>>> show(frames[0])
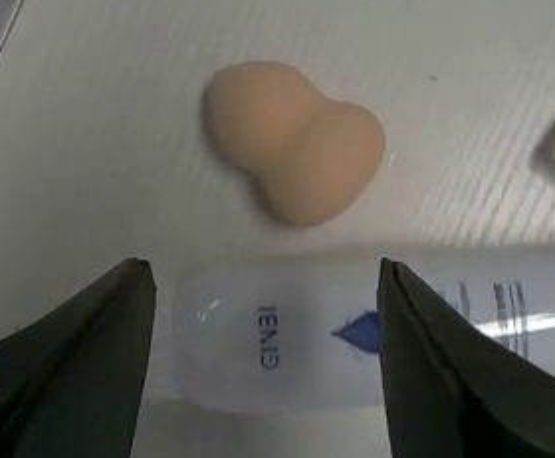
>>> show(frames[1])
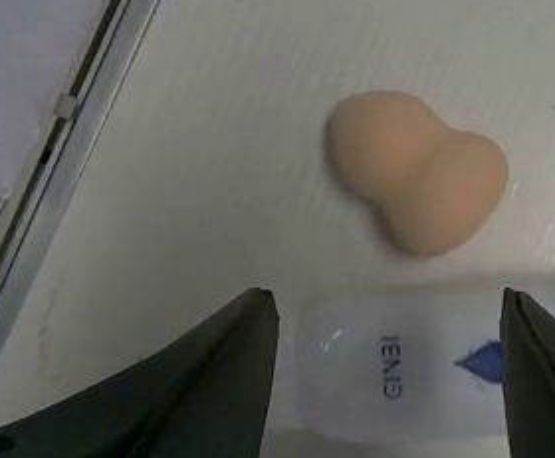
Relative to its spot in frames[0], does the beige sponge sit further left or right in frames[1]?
right
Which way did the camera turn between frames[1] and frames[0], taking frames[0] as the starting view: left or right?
left
